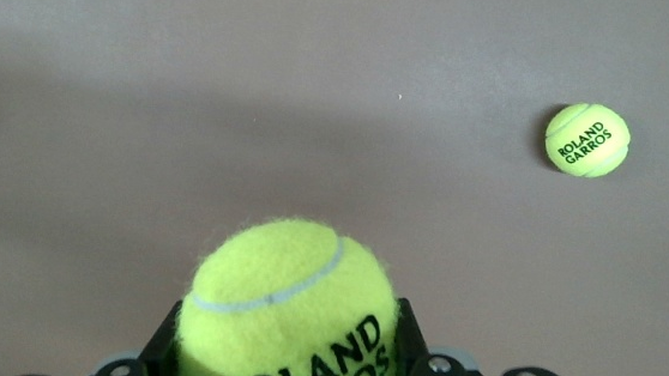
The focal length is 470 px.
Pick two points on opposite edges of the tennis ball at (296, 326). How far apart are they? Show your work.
Actual span ~ 6.1 cm
Edge pixels: (176, 326), (396, 326)
Span in pixels = 396 - 176 = 220 px
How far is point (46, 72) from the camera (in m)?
0.555
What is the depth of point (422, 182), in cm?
48.9
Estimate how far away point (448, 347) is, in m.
0.500
